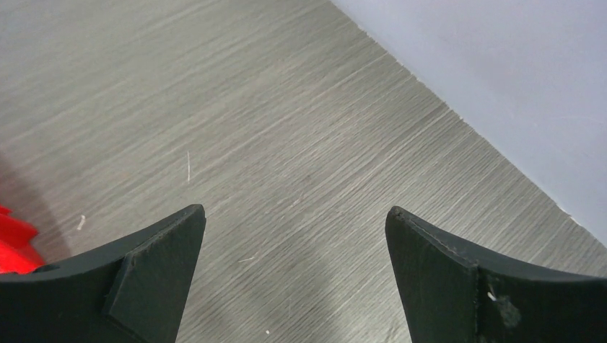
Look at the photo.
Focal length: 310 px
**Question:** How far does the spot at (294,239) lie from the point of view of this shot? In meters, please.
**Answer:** 0.248 meters

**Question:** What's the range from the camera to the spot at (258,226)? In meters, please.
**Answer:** 0.250 meters

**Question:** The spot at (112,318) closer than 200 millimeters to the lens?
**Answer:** yep

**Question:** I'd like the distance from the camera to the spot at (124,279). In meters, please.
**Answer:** 0.081 meters

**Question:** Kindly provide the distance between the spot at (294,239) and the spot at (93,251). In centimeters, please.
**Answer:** 17.0 centimeters

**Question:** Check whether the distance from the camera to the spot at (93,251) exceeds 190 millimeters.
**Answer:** nope

